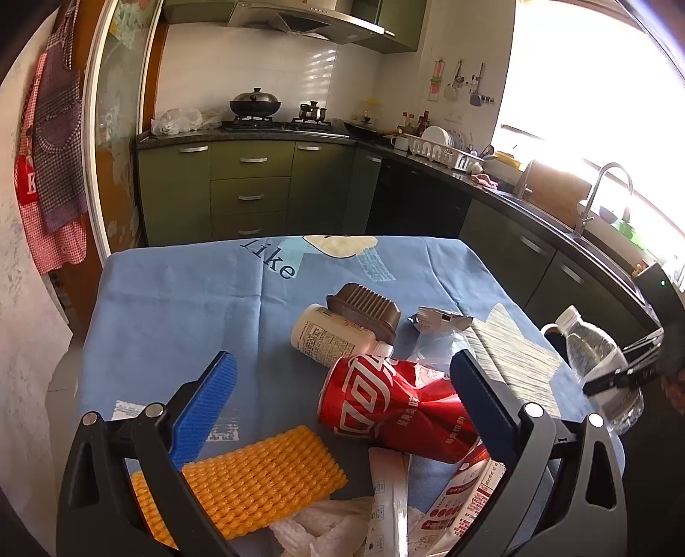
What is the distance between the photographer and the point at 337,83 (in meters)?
1.594

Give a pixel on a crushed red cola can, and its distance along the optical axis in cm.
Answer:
(398,403), 14.1 cm

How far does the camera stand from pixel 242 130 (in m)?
1.200

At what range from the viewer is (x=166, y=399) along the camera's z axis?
0.552 ft

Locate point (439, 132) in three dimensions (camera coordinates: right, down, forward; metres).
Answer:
(0.594, -0.892, 1.304)

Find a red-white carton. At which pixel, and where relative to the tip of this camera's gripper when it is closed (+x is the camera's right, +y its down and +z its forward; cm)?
[462, 493], offset (8.3, 10.6, -1.1)

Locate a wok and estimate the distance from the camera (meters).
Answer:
(255, 103), 1.178 meters

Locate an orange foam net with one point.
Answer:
(244,476)

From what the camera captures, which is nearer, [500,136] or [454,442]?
[454,442]

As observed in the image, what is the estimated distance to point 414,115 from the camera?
154.1 cm

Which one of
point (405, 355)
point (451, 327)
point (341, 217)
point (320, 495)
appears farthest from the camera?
point (341, 217)

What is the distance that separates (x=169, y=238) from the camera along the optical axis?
1.244 m

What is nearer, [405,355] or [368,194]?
[405,355]

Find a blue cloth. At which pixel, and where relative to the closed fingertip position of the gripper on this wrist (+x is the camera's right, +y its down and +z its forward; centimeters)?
(171, 309), offset (-18.2, -0.6, 11.3)

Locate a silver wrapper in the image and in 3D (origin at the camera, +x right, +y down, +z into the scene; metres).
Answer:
(436, 319), at (0.096, 0.036, 0.246)

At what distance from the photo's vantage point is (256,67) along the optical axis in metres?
1.272

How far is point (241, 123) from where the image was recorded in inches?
50.69

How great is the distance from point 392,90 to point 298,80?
2.378 feet

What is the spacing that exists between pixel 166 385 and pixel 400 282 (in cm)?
31.6

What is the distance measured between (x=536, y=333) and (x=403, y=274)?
24.6 cm

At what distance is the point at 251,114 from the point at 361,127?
0.723 meters

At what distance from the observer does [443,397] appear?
5.71 inches

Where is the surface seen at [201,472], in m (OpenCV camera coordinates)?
(-0.084, 0.116, 0.113)
